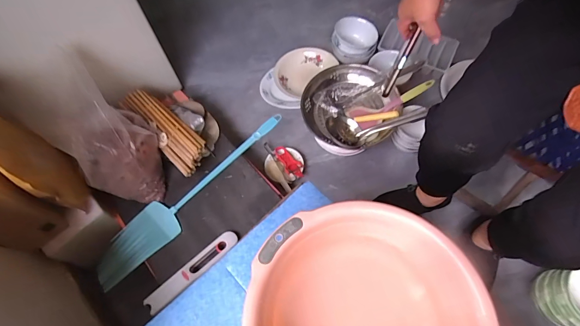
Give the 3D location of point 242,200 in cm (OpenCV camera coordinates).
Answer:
(-12.5, 10.0, 83.8)

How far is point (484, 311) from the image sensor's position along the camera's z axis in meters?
0.429

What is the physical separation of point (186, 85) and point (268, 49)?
345 millimetres

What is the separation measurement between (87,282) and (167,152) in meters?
0.376

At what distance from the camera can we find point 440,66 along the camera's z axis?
1.099 meters

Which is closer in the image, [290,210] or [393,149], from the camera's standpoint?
[290,210]

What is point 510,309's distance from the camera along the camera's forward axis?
80.6cm

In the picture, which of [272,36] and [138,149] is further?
[272,36]

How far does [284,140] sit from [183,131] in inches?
12.69

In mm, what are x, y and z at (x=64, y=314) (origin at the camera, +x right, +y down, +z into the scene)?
(-440, 296, 621)

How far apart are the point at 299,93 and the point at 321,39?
307 millimetres

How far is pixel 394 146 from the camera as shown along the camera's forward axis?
3.255 feet

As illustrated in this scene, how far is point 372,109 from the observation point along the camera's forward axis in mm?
942

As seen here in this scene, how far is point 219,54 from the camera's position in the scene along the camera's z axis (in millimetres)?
1252

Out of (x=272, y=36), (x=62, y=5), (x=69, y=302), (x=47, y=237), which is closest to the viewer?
(x=69, y=302)

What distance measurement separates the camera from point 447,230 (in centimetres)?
87.6

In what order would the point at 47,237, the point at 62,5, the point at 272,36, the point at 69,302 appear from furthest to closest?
the point at 272,36 → the point at 62,5 → the point at 47,237 → the point at 69,302

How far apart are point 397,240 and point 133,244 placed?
0.633 meters

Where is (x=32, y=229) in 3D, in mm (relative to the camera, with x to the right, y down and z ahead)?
(-561, 146, 697)

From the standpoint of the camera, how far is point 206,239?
777mm

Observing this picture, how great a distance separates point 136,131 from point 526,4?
81.3 centimetres

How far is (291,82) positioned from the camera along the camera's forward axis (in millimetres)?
1123
